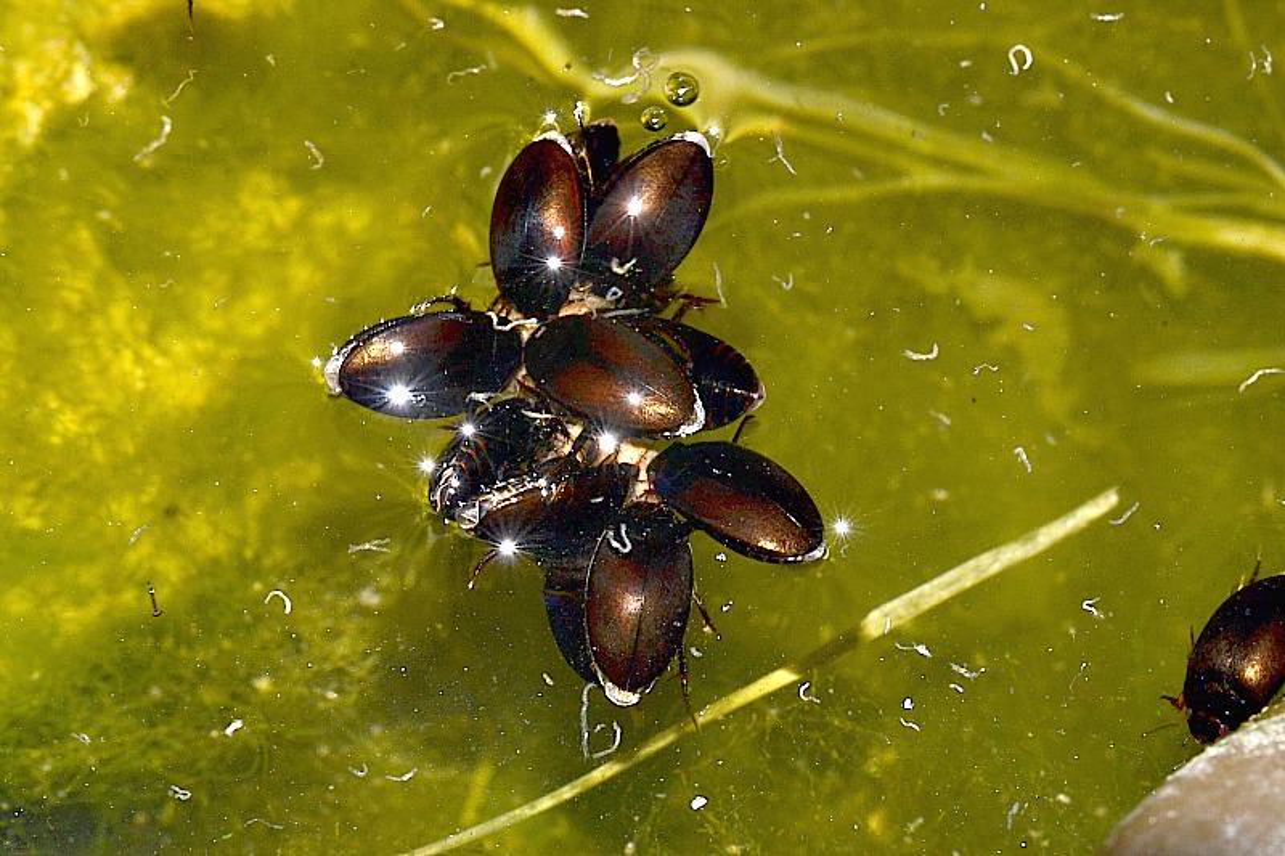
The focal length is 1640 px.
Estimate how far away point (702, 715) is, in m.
0.08
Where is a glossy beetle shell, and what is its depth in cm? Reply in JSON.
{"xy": [638, 599], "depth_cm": 7.9}
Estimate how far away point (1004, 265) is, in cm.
8.6
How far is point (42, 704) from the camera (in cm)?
8.3
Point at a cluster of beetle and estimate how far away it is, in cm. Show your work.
Pixel: (590, 402)
Endpoints: (532, 142), (648, 686)
Size in the image = sqrt((648 - 532)^2 + (686 - 142)^2) = 556 px
Actual size ≈ 2.7 cm
Depth = focal length * actual size / size in the image = 1640 * 2.7 / 556 = 8.0 cm
